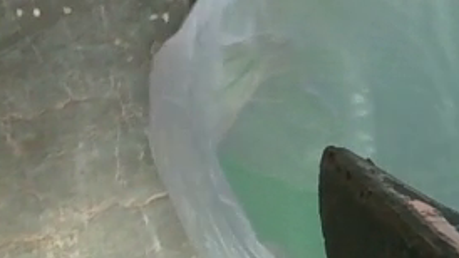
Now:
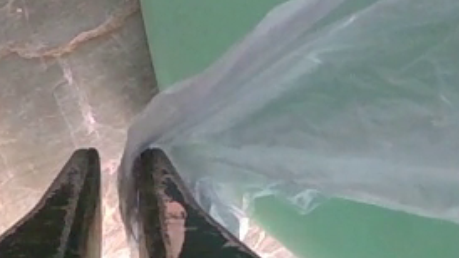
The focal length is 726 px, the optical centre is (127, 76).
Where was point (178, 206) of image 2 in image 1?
on the gripper
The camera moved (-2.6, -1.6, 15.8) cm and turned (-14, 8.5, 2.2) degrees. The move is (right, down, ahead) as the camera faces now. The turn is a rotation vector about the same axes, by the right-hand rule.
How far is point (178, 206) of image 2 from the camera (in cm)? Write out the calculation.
Match in image 1: it moves with the camera, so can't triangulate
Depth by eye ~ 10.9 cm
